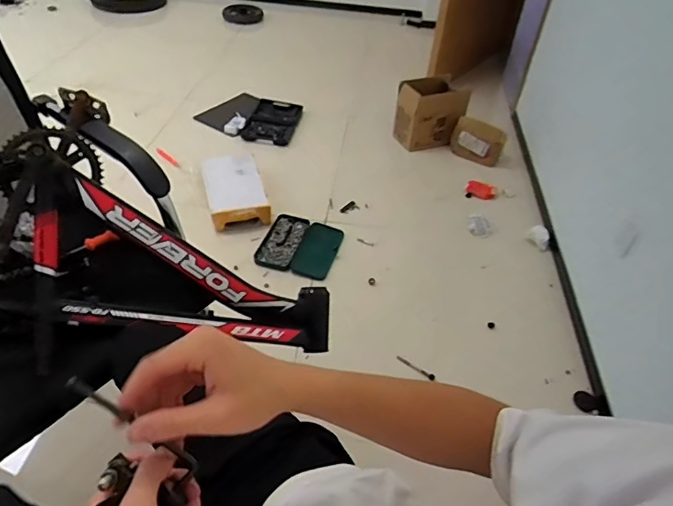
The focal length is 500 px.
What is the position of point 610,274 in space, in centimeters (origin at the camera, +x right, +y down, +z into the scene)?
(69.1, 5.5, 125.2)

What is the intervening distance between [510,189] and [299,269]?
884 millimetres

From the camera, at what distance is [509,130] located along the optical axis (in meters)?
2.281

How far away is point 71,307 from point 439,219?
4.240 ft

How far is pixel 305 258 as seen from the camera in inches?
62.52

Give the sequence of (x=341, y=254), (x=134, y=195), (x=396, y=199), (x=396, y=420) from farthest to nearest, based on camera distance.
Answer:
(x=396, y=199)
(x=341, y=254)
(x=134, y=195)
(x=396, y=420)

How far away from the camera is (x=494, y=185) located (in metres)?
1.893

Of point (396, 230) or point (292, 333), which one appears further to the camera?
point (396, 230)

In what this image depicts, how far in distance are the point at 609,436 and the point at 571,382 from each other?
1092 mm

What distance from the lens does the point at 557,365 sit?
1.354m

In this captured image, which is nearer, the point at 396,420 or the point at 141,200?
the point at 396,420

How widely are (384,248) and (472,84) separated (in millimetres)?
1229

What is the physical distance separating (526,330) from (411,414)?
107.5cm

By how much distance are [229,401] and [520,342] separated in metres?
1.218

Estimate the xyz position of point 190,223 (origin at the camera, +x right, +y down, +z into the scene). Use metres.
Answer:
(-0.468, -0.094, 1.589)

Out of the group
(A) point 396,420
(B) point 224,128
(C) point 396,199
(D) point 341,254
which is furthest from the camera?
(B) point 224,128

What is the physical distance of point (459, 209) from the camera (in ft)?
5.949

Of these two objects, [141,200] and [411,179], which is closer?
[141,200]

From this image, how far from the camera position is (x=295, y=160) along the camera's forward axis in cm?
203.4

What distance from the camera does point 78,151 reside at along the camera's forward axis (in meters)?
0.851

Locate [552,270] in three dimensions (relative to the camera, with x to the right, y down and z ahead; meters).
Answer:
(0.695, 0.056, 1.595)

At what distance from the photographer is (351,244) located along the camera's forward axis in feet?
5.376

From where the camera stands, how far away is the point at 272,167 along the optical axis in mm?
2073
